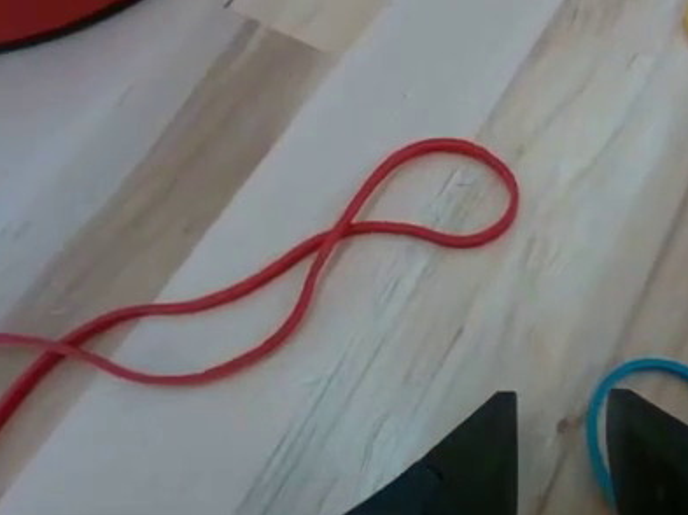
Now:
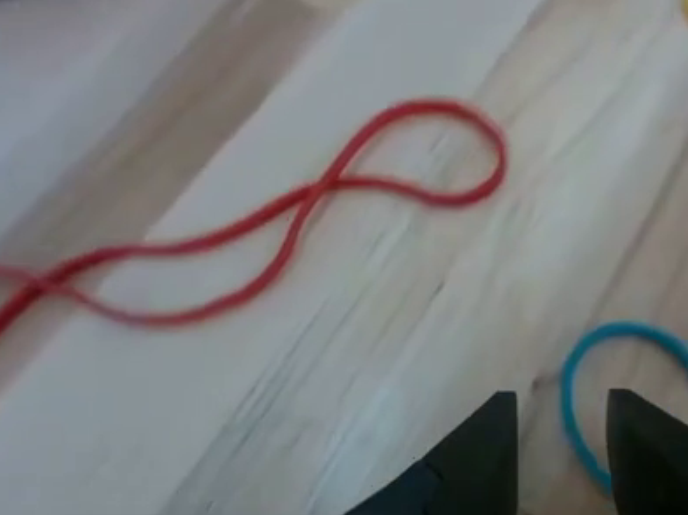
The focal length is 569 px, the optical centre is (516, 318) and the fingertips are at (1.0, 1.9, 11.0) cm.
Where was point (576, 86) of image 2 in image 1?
[582, 118]
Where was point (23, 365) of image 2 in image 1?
[48, 433]
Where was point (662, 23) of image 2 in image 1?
[665, 48]
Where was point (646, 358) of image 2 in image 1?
[671, 393]
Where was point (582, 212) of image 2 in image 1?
[596, 248]
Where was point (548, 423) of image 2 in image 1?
[575, 464]
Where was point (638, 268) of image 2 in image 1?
[656, 302]
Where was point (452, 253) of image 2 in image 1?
[469, 296]
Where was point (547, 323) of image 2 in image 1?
[569, 361]
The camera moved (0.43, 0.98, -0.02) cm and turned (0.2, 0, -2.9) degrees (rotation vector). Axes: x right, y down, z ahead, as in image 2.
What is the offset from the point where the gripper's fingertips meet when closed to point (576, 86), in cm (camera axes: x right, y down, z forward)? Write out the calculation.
In image 1: (582, 118)
Lens distortion: small
Corrected for the turn = (582, 118) rotated by (-0.2, 0, 2.9) degrees = (592, 124)
Shift in y = 124 - 86 = 38 px
Pixels from centre = 124 - 318 = -194 px
Depth = (focal length × move down - pixels from centre × move ahead) / shift = (569 × 0.98 - (-194) × (-0.02)) / 38 = (557.62 - 3.88) / 38 = 553.74 / 38 = 14.6 cm
Right of the camera = (x - centre x) × depth / focal length = (576 - 516) × 14.6 / 569 = 1.5 cm
Down from the camera = (y - centre y) × depth / focal length = (86 - 318) × 14.6 / 569 = -6.0 cm
From the fingertips = (right, down, depth) - fingertips = (1.5, -6.0, 14.6) - (1.0, 1.9, 11.0) = (0.5, -7.9, 3.6) cm
Would the fingertips close on that exact spot? no
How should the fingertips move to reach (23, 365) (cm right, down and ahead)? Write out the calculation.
In image 1: (48, 433)
Lens distortion: small
Corrected for the turn = (48, 433) rotated by (-0.2, 0, 2.9) degrees = (42, 411)
Shift in y = 411 - 365 = 46 px
Pixels from centre = 411 - 318 = 93 px
Depth = (focal length × move down - pixels from centre × move ahead) / shift = (569 × 0.98 - 93 × (-0.02)) / 46 = (557.62 - (-1.86)) / 46 = 559.48 / 46 = 12.2 cm
Right of the camera = (x - centre x) × depth / focal length = (23 - 516) × 12.2 / 569 = -10.6 cm
Down from the camera = (y - centre y) × depth / focal length = (365 - 318) × 12.2 / 569 = 1.0 cm
From the fingertips = (right, down, depth) - fingertips = (-10.6, 1.0, 12.2) - (1.0, 1.9, 11.0) = (-11.6, -0.9, 1.2) cm
Would the fingertips close on that exact spot? no
